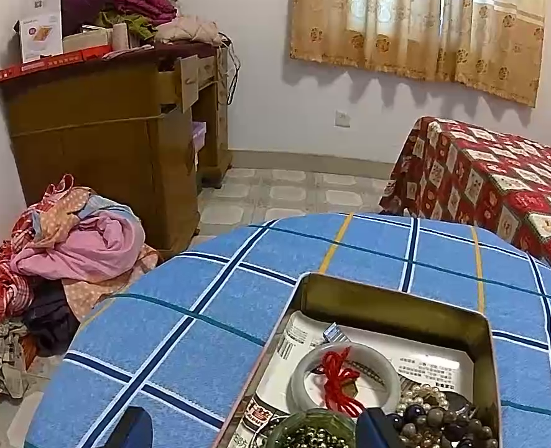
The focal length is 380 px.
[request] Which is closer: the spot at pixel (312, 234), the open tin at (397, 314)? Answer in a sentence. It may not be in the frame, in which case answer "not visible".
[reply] Weighing the spot at pixel (312, 234) against the open tin at (397, 314) for camera distance, the nearer is the open tin at (397, 314).
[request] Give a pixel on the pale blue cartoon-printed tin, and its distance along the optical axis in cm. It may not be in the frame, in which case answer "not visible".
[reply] not visible
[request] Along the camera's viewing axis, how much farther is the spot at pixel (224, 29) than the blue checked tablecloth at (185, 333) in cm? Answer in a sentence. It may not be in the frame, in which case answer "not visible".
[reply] The difference in camera distance, the spot at pixel (224, 29) minus the blue checked tablecloth at (185, 333), is 166.8 centimeters.
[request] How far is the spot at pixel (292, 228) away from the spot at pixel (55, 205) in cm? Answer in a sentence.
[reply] A straight line from the spot at pixel (292, 228) to the spot at pixel (55, 205) would be 85.4 centimeters long.
